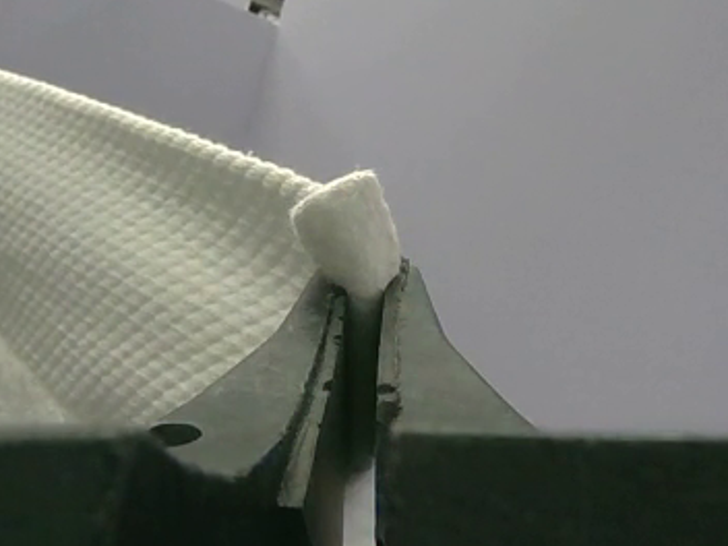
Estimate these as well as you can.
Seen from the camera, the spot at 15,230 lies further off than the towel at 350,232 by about 82 millimeters.
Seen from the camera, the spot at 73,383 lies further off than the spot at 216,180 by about 27 millimeters.
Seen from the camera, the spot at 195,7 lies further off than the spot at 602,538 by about 861 millimeters.
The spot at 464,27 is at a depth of 810 millimeters.
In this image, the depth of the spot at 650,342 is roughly 711 millimeters.
